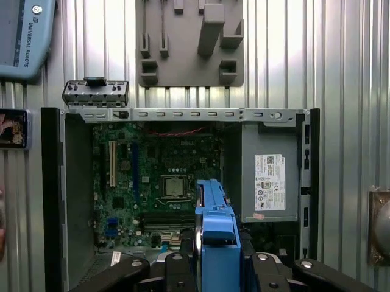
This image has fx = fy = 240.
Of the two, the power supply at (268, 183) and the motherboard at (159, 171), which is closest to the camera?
power supply
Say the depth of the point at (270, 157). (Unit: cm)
33
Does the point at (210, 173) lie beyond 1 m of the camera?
No
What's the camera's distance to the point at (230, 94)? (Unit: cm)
48
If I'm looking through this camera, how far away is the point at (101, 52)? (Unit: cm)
47
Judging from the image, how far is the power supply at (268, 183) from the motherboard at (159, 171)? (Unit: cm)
22
